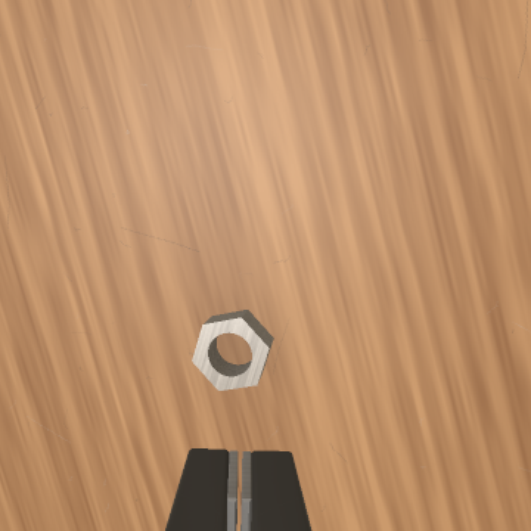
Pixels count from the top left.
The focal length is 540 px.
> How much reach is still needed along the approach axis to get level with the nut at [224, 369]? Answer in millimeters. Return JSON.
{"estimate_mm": 83}
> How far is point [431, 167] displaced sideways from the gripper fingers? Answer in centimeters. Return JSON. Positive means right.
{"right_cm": 6.4}
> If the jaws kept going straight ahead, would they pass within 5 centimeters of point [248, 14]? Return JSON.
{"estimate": false}
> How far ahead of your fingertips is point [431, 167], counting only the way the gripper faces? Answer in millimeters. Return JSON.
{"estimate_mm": 92}
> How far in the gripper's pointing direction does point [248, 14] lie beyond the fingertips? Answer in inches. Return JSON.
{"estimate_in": 4.4}
